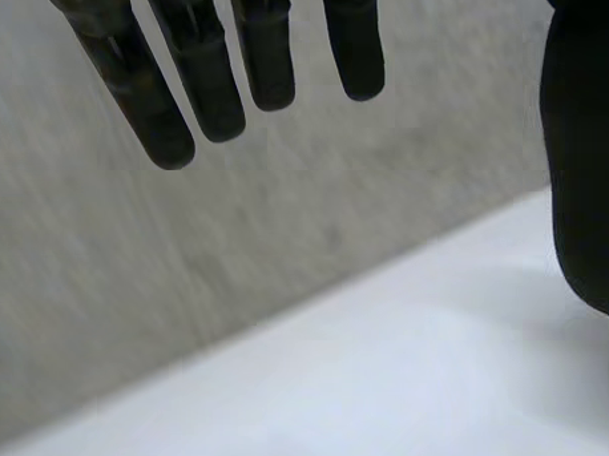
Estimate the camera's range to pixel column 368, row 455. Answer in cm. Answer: 35.8
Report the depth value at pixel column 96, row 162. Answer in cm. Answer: 61.4
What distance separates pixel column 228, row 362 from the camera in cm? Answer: 61.8
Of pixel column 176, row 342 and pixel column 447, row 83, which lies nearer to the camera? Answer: pixel column 176, row 342
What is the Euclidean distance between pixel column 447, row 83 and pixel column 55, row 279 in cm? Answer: 60.9
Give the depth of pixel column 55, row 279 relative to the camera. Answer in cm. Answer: 60.4
